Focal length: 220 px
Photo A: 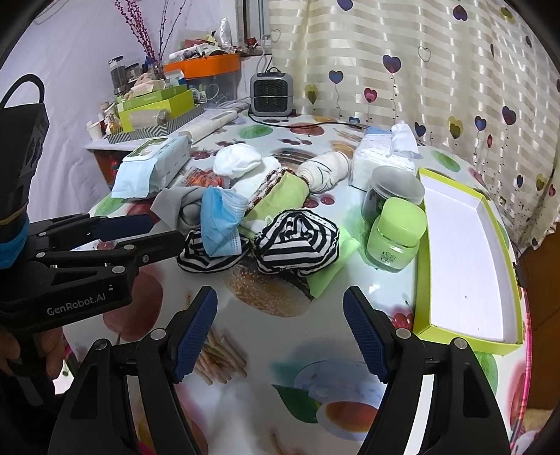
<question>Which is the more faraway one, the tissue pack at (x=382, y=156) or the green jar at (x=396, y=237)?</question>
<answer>the tissue pack</answer>
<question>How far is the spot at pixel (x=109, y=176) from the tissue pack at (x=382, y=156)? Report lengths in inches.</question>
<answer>about 46.9 in</answer>
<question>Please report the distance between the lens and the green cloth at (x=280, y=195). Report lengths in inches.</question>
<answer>about 9.6 in</answer>
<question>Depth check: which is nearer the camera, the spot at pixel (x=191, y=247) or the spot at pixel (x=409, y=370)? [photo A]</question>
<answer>the spot at pixel (x=409, y=370)</answer>
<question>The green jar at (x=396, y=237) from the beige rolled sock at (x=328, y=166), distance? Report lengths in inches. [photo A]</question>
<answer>about 5.4 in</answer>
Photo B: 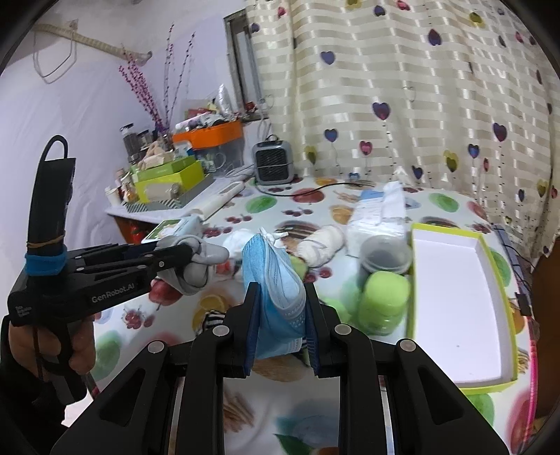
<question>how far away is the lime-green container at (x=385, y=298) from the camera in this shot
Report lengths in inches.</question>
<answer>about 7.4 in</answer>
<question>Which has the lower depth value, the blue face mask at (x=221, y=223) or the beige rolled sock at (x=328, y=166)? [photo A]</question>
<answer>the blue face mask</answer>
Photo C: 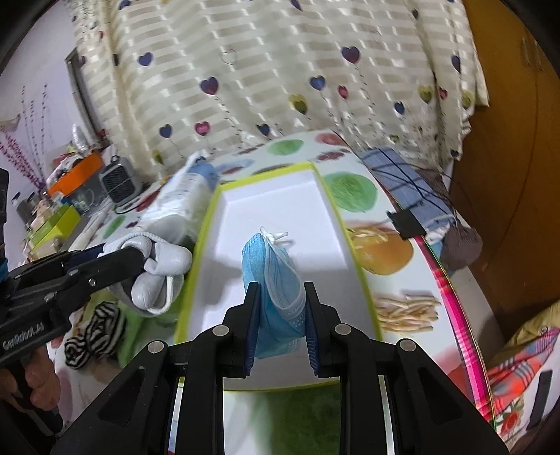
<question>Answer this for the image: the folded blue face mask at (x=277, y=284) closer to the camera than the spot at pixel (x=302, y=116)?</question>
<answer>yes</answer>
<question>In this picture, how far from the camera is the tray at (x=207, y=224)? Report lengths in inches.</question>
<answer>about 10.3 in</answer>
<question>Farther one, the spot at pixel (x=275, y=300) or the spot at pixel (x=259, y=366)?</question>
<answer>the spot at pixel (x=259, y=366)</answer>
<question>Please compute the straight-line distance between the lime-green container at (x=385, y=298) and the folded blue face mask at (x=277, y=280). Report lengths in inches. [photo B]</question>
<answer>about 5.3 in</answer>
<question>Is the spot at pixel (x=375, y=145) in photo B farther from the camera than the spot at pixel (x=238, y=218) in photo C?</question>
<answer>yes</answer>
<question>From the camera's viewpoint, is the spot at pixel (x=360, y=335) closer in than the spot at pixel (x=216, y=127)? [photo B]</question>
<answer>yes</answer>
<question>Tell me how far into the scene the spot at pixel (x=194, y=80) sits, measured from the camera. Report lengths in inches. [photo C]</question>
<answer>about 20.1 in</answer>
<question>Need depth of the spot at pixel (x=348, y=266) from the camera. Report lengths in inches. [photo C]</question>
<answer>about 7.5 in</answer>
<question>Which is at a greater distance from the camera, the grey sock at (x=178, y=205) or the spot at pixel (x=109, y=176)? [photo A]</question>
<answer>the spot at pixel (x=109, y=176)</answer>
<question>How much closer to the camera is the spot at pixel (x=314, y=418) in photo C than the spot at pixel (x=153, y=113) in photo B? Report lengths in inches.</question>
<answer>27.6 in</answer>
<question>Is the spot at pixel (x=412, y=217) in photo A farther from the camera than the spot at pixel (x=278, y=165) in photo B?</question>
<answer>no</answer>
